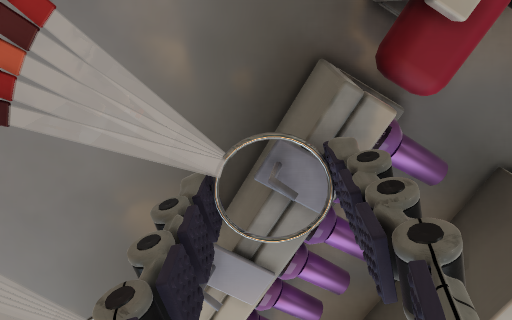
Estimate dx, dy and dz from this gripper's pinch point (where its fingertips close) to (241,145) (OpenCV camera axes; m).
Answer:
(-0.012, -0.021, 0.000)

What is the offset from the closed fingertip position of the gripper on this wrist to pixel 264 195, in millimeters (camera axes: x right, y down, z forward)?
(-2, 4, 57)

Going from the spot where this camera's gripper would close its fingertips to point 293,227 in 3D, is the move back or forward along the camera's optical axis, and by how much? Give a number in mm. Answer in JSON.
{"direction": "forward", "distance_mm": 52}

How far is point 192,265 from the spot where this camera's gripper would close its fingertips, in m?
0.041

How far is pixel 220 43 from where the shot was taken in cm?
25.0

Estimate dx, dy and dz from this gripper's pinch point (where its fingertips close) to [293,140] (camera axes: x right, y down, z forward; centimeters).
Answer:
(0.8, -2.3, -0.1)

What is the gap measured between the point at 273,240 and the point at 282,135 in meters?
0.048

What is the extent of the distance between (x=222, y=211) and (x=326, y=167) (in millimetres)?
47

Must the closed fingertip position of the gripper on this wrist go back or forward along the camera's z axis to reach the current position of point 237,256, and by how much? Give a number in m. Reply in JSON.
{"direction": "forward", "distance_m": 0.057}

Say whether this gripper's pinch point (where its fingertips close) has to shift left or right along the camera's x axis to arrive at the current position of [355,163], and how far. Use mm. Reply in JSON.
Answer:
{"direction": "right", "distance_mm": 27}

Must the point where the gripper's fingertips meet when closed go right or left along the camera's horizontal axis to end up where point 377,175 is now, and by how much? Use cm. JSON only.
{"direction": "right", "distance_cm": 3.4}

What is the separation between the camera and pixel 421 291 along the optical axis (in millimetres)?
74

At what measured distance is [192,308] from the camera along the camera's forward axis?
0.111m

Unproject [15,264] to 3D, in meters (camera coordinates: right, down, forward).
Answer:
(-0.204, 0.088, 0.322)

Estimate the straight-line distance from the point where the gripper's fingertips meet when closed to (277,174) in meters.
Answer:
0.022

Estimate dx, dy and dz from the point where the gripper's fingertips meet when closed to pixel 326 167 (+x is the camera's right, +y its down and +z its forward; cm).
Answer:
(2.2, -1.2, 0.3)

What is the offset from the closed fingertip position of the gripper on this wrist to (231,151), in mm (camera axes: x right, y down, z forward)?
(-16, -19, 1)

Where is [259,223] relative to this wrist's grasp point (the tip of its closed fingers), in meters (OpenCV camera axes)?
(-0.005, 0.019, 0.054)

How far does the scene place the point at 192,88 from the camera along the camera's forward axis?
26.2 cm

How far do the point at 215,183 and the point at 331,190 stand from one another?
47 mm
